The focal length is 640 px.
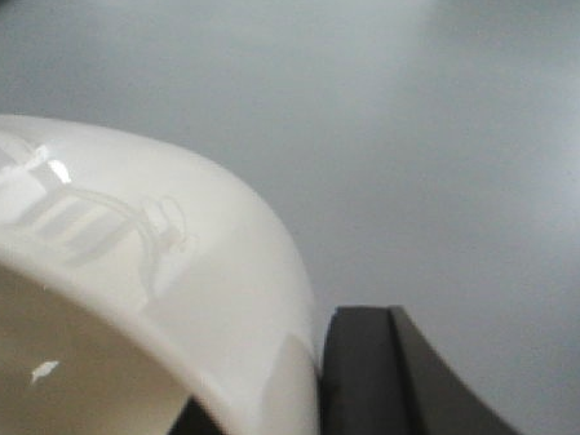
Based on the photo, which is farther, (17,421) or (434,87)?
(434,87)

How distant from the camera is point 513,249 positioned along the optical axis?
1.466 meters

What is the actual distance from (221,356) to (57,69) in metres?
2.035

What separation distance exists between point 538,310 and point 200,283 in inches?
53.75

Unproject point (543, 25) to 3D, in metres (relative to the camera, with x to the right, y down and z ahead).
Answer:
(0.870, -0.662, 2.154)

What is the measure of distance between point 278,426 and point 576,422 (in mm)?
1257

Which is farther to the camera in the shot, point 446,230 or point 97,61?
point 97,61

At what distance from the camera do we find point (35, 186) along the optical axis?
115 millimetres

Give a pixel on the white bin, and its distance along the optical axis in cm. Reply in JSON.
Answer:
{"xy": [94, 266], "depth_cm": 9.9}

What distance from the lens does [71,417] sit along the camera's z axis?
0.169m

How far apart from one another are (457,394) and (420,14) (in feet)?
7.453

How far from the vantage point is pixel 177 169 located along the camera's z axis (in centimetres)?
13.0

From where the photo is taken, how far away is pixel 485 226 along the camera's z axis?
1515 millimetres

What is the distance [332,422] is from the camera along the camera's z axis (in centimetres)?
10.1

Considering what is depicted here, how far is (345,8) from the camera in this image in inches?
87.68

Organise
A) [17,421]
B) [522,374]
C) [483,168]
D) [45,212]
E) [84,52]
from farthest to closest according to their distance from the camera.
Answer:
[84,52] → [483,168] → [522,374] → [17,421] → [45,212]

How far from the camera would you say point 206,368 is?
9.6 cm

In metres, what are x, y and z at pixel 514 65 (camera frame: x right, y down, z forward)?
(0.709, -0.481, 1.985)
